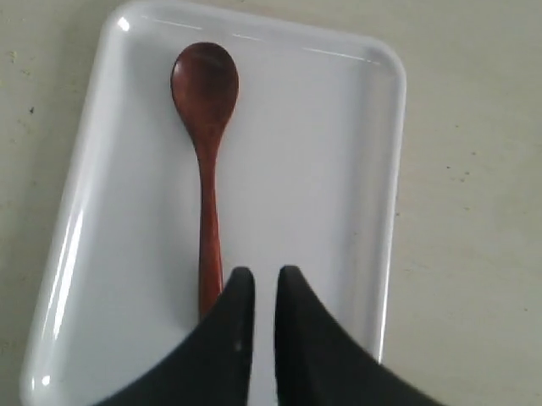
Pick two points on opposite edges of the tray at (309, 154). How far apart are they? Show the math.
True size ≈ 20.2 cm
Opposite edges: (63, 199), (391, 229)
Size in pixels = sqrt((391 - 63)^2 + (229 - 199)^2) = 329 px
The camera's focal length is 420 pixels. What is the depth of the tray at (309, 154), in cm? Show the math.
Depth = focal length * true size / size in pixels = 420 * 20.2 / 329 = 25.8 cm
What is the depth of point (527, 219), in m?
0.29
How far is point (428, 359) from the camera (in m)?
0.26
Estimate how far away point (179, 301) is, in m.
0.25
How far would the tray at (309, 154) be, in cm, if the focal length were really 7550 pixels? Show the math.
Depth = focal length * true size / size in pixels = 7550 * 20.2 / 329 = 463.6 cm
